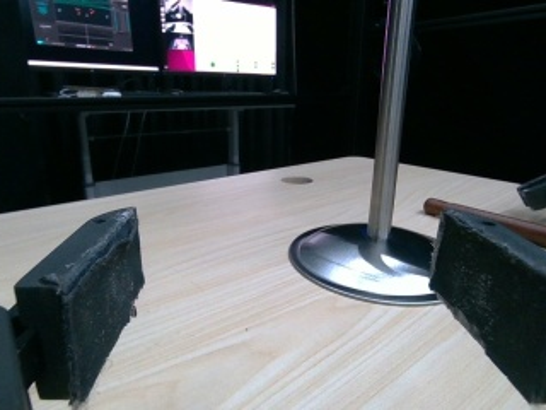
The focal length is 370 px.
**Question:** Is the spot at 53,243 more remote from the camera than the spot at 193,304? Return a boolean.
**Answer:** true

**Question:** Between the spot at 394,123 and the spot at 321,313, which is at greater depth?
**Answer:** spot at 394,123

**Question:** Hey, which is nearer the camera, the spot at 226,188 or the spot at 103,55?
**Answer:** spot at 226,188

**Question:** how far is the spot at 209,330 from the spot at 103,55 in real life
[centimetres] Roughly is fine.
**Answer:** 95

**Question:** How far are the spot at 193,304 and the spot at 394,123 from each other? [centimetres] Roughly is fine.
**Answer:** 20

